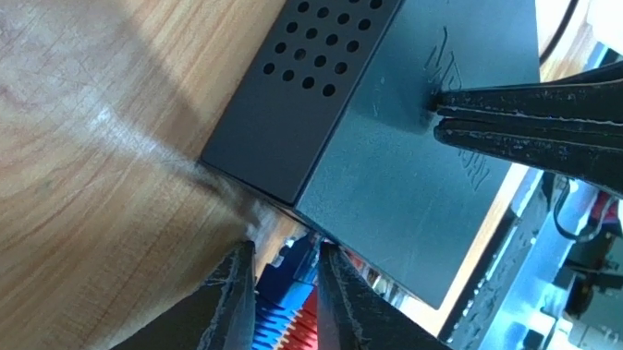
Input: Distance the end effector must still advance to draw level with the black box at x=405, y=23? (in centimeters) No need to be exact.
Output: Roughly 2 cm
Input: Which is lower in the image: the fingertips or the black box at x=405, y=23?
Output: The fingertips
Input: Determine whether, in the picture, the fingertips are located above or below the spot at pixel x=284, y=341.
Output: Above
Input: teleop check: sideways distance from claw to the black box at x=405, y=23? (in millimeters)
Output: 24 mm right
